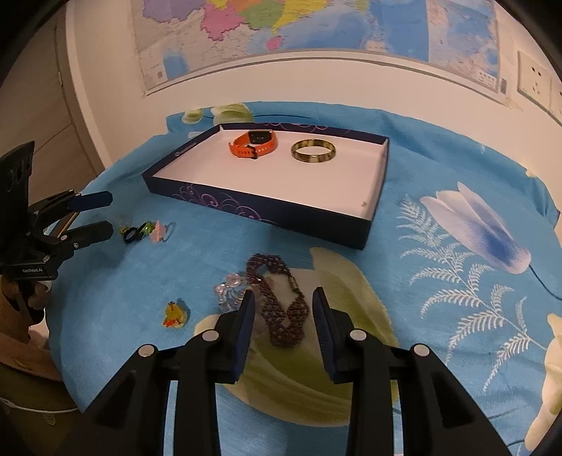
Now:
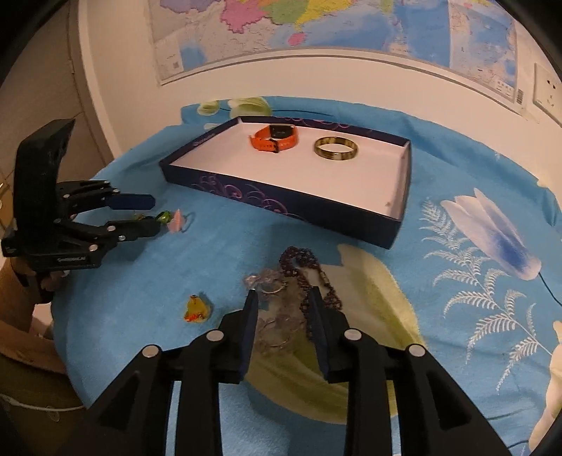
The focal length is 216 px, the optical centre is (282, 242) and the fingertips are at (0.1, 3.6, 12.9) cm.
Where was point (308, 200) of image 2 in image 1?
[280, 206]
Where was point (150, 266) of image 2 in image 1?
[132, 275]
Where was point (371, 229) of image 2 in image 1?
[344, 231]
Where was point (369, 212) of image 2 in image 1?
[340, 214]
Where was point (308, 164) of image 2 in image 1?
[285, 169]
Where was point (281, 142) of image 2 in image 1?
[259, 147]
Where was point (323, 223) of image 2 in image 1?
[296, 227]
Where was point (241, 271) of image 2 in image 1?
[216, 278]
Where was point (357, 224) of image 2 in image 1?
[329, 227]
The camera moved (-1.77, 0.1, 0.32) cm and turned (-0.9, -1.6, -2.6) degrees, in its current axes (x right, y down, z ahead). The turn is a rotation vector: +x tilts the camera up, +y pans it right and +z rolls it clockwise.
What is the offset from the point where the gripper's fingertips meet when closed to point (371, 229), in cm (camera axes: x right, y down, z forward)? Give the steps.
In image 1: (344, 231)
Lens distortion: too large to triangulate
Depth ≈ 15.2 cm
Right of the camera ≈ 6.7 cm
Down from the camera ≈ -1.0 cm
Offset = (right, down, depth) - fingertips = (6.7, -1.0, 15.2) - (0.1, 3.6, 12.9) = (6.6, -4.6, 2.3) cm
If I closed now, would that point be between the fingertips? no
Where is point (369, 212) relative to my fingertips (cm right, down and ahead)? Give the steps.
In image 1: (340, 214)
Lens distortion: too large to triangulate
Depth ≈ 14.2 cm
Right of the camera ≈ 6.1 cm
Down from the camera ≈ -2.1 cm
Offset = (right, down, depth) - fingertips = (6.1, -2.1, 14.2) - (0.1, 3.6, 12.9) = (6.0, -5.7, 1.3) cm
If I closed now, would that point be between the fingertips? no
